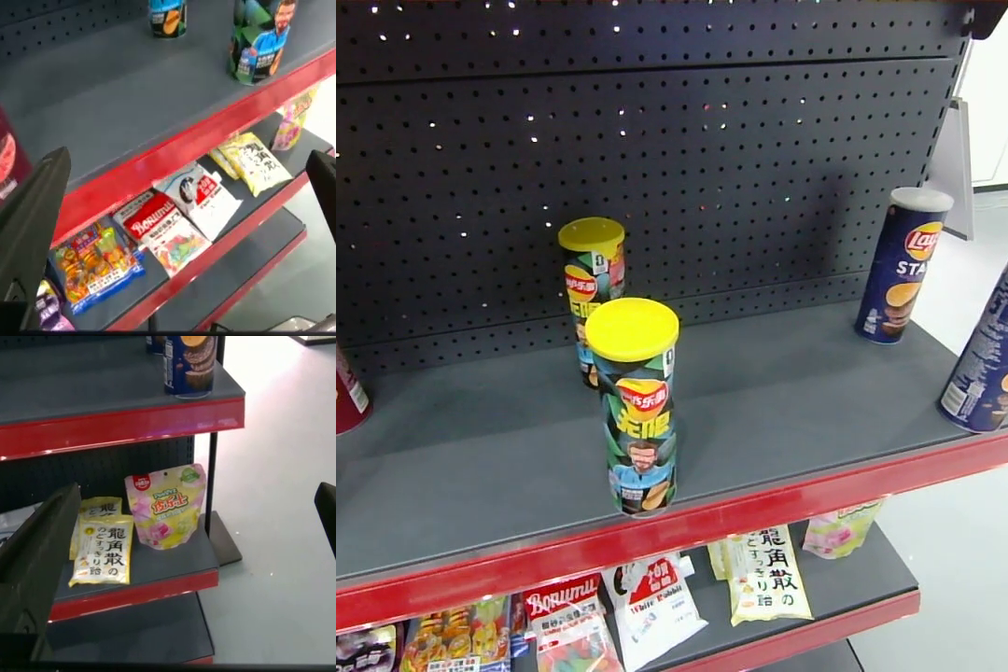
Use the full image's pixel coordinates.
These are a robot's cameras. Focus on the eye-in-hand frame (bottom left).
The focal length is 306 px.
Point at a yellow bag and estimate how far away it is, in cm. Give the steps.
Location: (101, 547)
Opposite edges: (78, 549), (129, 553)
Size in pixels = √((129 − 78)² + (553 − 549)²) = 51 px
Physical size ≈ 11.9 cm
Distance = focal length × physical size ÷ size in pixels = 306 × 11.9 ÷ 51 = 71.4 cm
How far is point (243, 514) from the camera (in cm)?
157.1
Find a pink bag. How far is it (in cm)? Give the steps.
Location: (165, 509)
Opposite edges: (133, 515), (202, 501)
Size in pixels = √((202 − 133)² + (515 − 501)²) = 70 px
Physical size ≈ 16.0 cm
Distance = focal length × physical size ÷ size in pixels = 306 × 16.0 ÷ 70 = 69.9 cm
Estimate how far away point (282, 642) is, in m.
1.14
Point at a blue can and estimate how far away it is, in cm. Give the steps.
Location: (188, 364)
Opposite edges: (163, 367), (214, 367)
Size in pixels = 214 − 163 = 51 px
Physical size ≈ 6.3 cm
Distance = focal length × physical size ÷ size in pixels = 306 × 6.3 ÷ 51 = 37.8 cm
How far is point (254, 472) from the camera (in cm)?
179.2
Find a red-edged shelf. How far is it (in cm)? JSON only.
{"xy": [62, 434], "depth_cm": 37.3}
